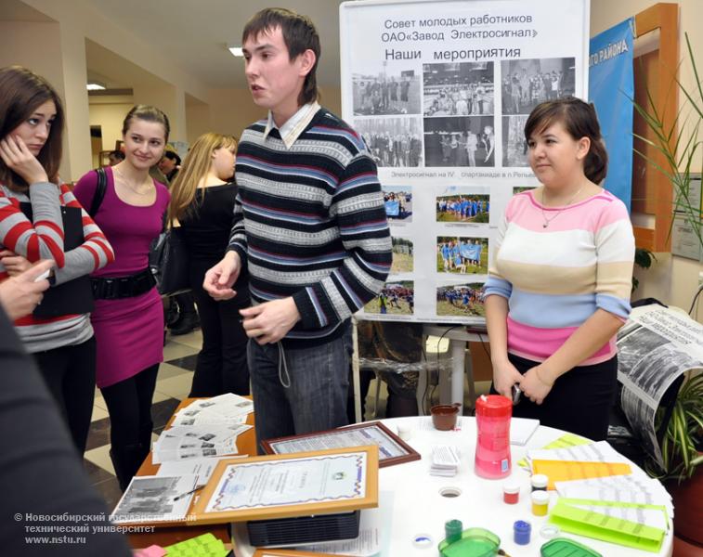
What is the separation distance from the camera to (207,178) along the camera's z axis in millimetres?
2822

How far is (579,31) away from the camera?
207 cm

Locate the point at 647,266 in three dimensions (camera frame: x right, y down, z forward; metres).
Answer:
(1.30, -0.05, 2.53)

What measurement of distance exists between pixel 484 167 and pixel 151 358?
4.66ft

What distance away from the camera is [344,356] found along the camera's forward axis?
1399mm

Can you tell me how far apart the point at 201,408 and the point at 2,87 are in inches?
52.8

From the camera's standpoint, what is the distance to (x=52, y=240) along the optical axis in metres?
1.61

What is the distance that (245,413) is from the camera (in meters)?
2.29

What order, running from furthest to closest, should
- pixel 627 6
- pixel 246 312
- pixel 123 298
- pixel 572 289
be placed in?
pixel 627 6
pixel 123 298
pixel 572 289
pixel 246 312

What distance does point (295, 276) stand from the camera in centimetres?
132

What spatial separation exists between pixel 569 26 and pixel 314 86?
3.96 feet

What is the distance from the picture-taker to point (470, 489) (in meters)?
1.15

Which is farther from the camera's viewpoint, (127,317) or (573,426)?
(127,317)

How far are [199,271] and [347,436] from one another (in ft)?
5.82

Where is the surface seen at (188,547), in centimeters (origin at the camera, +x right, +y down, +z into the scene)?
(-38, 62, 134)

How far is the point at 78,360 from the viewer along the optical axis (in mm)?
1742

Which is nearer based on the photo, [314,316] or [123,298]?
[314,316]

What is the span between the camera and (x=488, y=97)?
2.16m

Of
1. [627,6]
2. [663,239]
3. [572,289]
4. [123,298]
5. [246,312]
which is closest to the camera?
[246,312]

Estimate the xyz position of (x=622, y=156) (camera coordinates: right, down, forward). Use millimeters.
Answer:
(1240, -558, 2641)

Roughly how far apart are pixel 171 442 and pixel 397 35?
1.70 m

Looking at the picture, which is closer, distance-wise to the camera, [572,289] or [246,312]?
[246,312]

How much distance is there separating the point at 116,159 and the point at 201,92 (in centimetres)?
416
